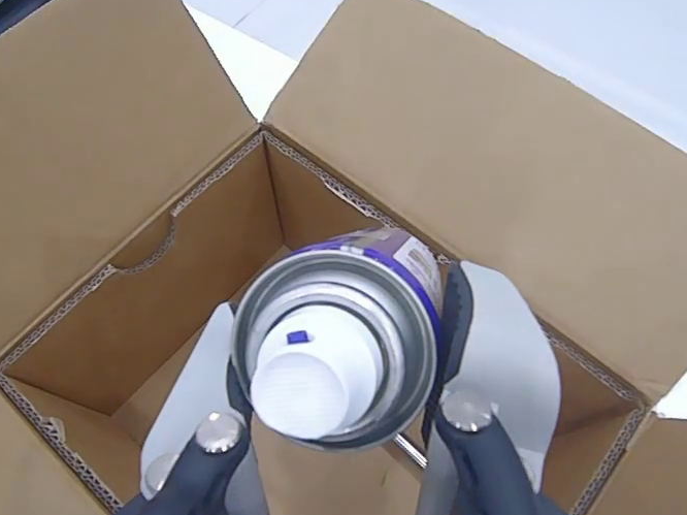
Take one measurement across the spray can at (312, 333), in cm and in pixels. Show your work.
Physical span ~ 4.2 cm
Opposite edges: (234, 327), (437, 344)
Apparent span = sqrt((437 - 234)**2 + (344 - 327)**2) = 204 px
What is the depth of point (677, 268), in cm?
27.3
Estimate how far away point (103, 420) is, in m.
0.378
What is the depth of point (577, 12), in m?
1.483
